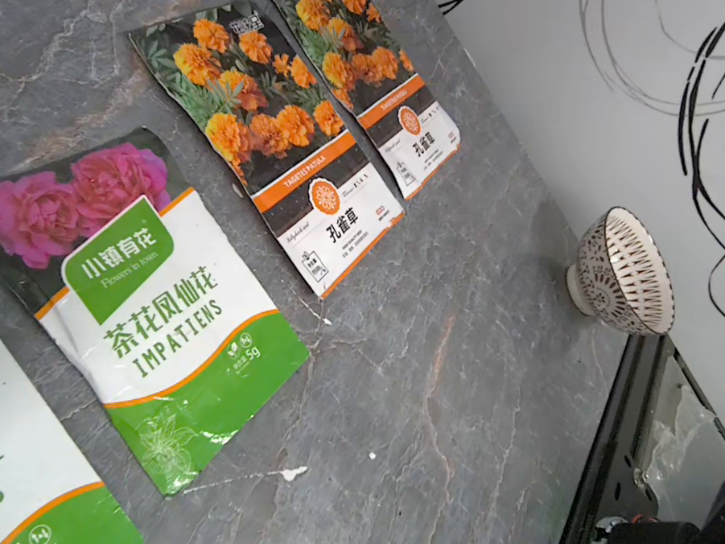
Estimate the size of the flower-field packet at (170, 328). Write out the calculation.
True span: about 14.7 cm
Edges: (44, 166), (244, 423)
Apparent span = sqrt((244 - 44)^2 + (423 - 166)^2) = 326 px
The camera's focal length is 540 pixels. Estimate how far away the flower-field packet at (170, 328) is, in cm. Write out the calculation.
Depth = focal length * true span / apparent span = 540 * 14.7 / 326 = 24.3 cm
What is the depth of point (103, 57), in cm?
28.8
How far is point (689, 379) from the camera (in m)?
0.616
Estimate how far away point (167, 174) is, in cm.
28.7
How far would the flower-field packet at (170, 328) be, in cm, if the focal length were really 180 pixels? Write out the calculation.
Depth = focal length * true span / apparent span = 180 * 14.7 / 326 = 8.1 cm
